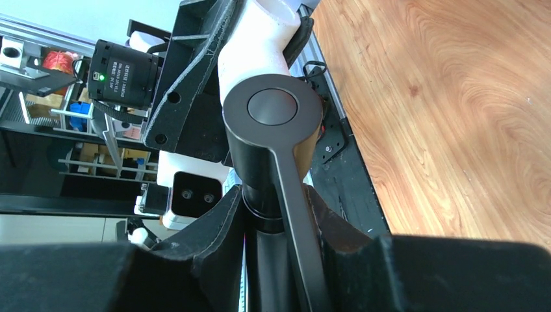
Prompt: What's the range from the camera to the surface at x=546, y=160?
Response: 24.4 cm

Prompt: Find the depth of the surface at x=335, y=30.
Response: 53.9 cm

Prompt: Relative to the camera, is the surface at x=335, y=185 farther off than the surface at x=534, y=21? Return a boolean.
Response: true

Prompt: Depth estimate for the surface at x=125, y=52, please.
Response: 25.1 cm

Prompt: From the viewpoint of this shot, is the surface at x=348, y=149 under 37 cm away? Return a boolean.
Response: false

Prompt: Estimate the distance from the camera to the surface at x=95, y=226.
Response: 348.6 cm

